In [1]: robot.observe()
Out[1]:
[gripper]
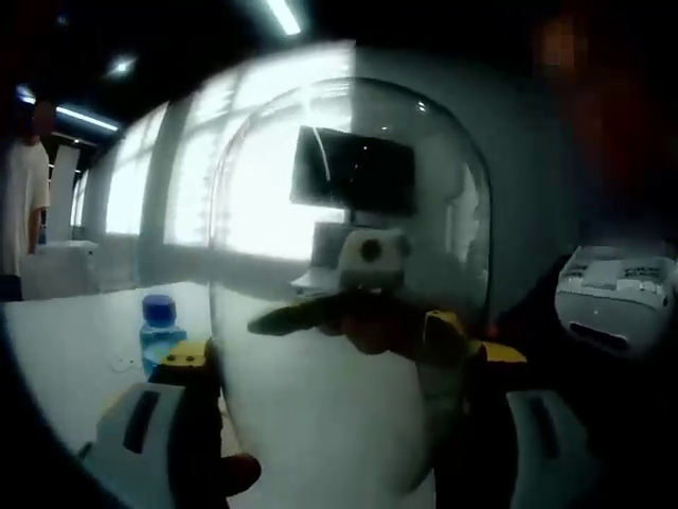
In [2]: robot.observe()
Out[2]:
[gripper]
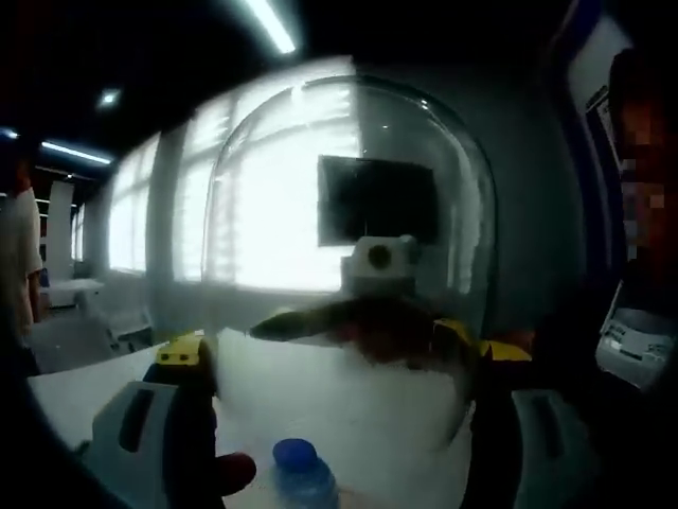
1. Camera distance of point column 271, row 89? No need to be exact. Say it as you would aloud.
one hundred fifty-six centimetres
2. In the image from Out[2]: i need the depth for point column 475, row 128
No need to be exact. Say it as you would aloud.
one hundred eleven centimetres
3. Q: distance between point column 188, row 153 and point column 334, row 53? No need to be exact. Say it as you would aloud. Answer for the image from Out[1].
one hundred sixty-nine centimetres
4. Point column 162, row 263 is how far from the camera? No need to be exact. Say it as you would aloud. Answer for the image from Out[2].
one hundred seventy-seven centimetres
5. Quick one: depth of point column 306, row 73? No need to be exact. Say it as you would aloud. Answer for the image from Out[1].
one hundred forty-four centimetres
